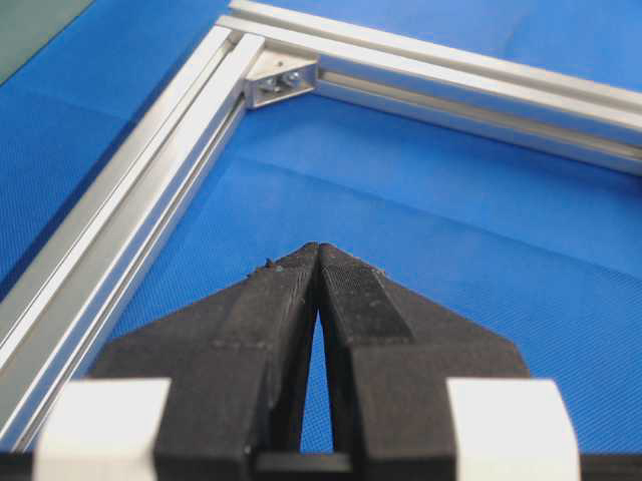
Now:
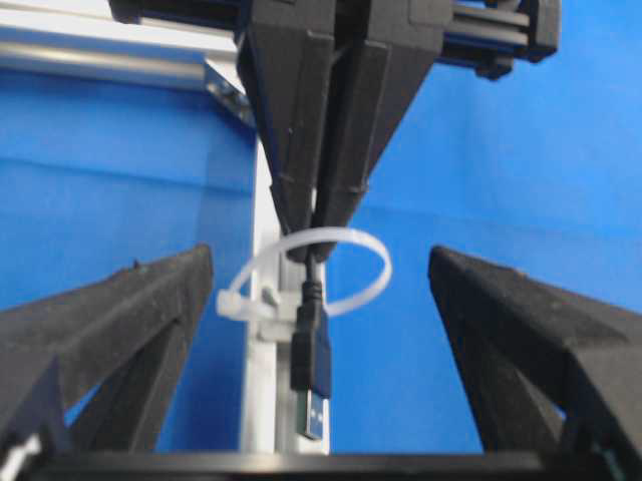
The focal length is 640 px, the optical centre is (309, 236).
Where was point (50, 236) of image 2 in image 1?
[511, 316]
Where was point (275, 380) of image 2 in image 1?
out of view
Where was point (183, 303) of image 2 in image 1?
on the gripper
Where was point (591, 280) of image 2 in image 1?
out of view
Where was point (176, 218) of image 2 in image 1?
[636, 319]
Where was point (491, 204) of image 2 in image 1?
out of view
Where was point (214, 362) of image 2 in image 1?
out of view
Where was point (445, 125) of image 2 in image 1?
out of view
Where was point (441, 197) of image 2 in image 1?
out of view
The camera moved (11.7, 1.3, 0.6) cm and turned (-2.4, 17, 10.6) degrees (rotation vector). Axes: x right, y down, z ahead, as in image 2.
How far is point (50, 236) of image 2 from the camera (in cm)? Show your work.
Match in image 1: (511, 316)
Lens distortion: small
Without the rotation = (511, 316) rotated by (2.4, -17, -10.6) degrees = (324, 266)
Shift in x = 324 - 50 = 274 px
Pixels from centre = 324 - 309 = 15 px
Depth = (focal length * move right - pixels from centre * move ahead) / shift = (640 * 11.7 - 15 * 0.6) / 274 = (7488 - 9) / 274 = 7479 / 274 = 27.3 cm
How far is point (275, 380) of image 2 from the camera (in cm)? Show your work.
Match in image 1: out of view, so can't triangulate
Estimated depth: about 21.5 cm
